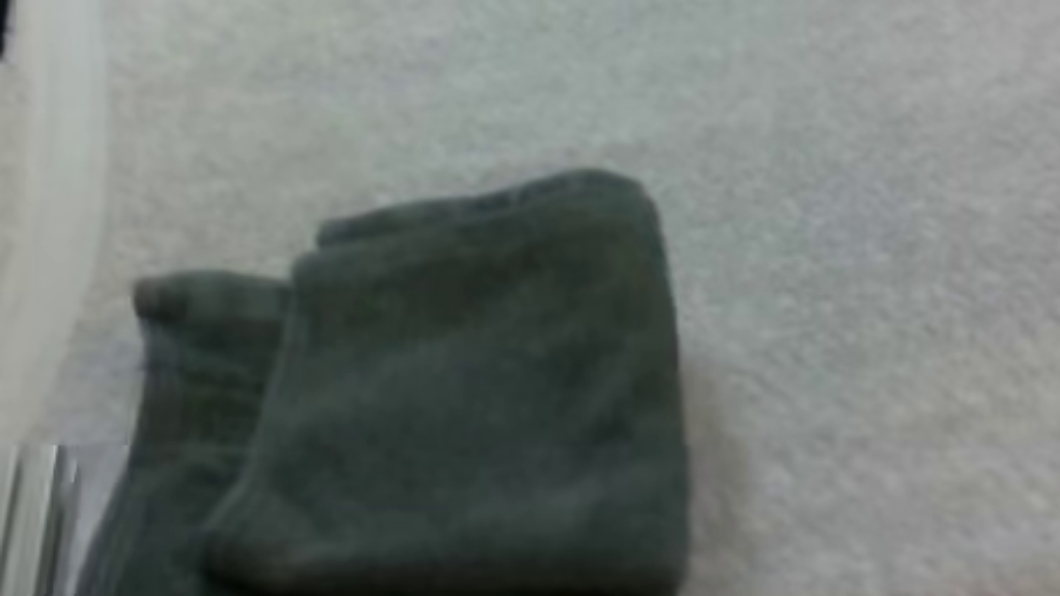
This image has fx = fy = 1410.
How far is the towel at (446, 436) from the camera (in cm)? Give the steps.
Actual size: about 15.9 cm
Endpoints: (107, 510), (676, 387)
Apparent size = sqrt((676 - 107)^2 + (510 - 387)^2) = 582 px
Distance = focal length * actual size / apparent size = 1410 * 15.9 / 582 = 38.5 cm
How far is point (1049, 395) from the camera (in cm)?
41.4
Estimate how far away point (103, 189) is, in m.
0.508
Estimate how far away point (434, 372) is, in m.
0.397
